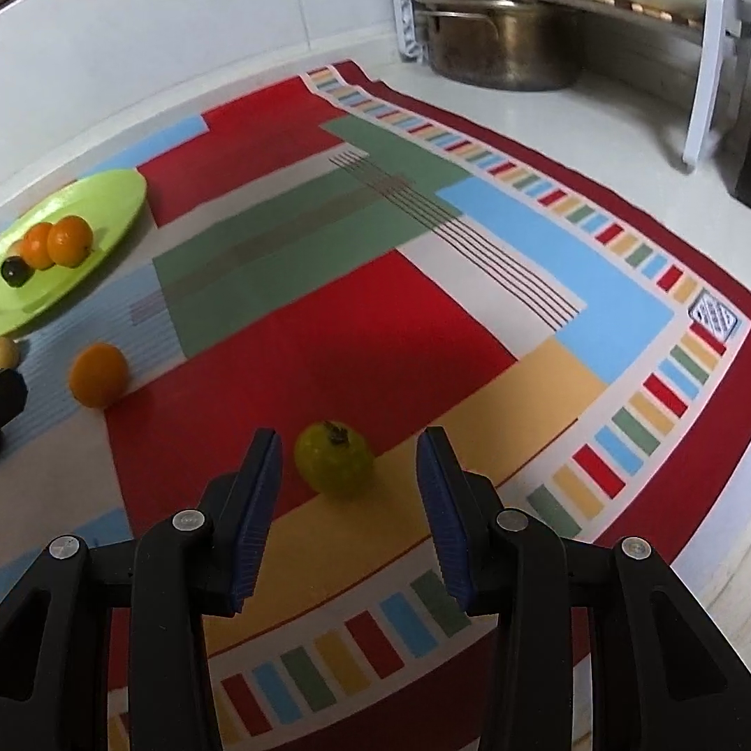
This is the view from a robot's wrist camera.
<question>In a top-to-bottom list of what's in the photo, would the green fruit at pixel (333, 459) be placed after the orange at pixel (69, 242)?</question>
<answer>yes</answer>
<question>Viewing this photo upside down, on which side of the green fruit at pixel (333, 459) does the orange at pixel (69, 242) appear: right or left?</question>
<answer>right</answer>
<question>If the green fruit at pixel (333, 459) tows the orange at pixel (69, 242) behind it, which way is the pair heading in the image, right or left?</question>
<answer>right</answer>
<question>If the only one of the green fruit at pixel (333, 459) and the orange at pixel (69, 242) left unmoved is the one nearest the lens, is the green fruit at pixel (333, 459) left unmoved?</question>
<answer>yes</answer>
